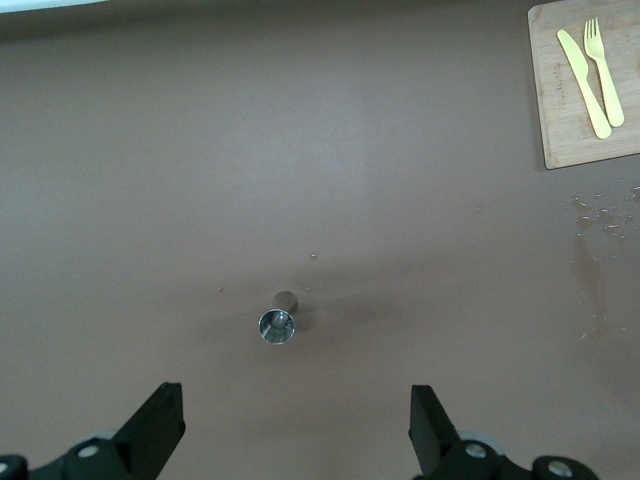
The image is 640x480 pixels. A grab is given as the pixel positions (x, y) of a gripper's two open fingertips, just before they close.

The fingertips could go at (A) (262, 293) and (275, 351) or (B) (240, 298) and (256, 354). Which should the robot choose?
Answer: A

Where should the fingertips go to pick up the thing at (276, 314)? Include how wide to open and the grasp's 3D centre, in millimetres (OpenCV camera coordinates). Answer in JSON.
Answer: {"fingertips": [[256, 313], [302, 327]], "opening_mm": 69, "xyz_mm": [-64, 110, 561]}

